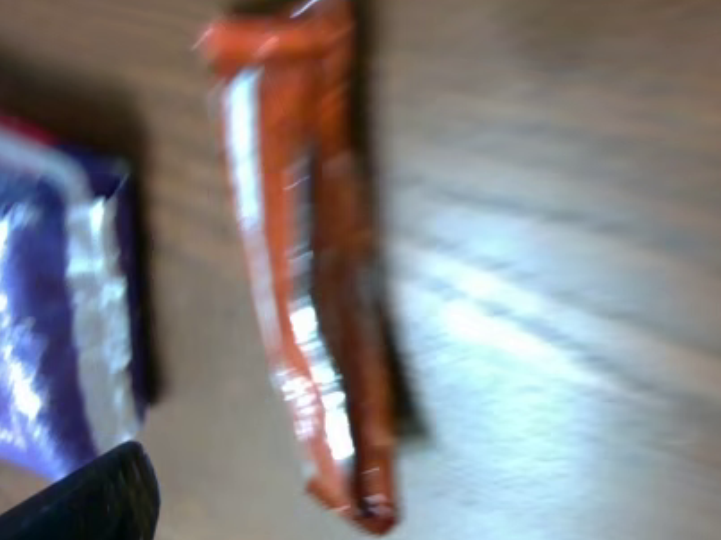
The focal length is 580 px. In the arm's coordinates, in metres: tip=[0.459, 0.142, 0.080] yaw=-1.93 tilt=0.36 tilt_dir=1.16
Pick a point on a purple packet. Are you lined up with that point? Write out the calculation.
Purple packet: at (0, 313)
Going straight down, the gripper lands at: (537, 271)
Error right in the picture ≈ -0.162 m
Error up in the picture ≈ -0.019 m
Picture right, in the arm's axes = (cos(yaw), sin(yaw)) = (cos(-1.93), sin(-1.93)) = (-0.352, -0.936)
Picture up, in the arm's axes = (-sin(yaw), cos(yaw)) = (0.936, -0.352)
Move = error right · picture right + error up · picture up = -0.162 · (-0.352, -0.936) + (-0.019) · (0.936, -0.352) = (0.039, 0.158) m
Target = tip + move = (0.459, 0.142) + (0.039, 0.158) = (0.498, 0.300) m
Length of the move = √(0.039² + 0.158²) = 0.163 m
Lined up (within 0.02 m)? 0.163 ≥ 0.02, so no
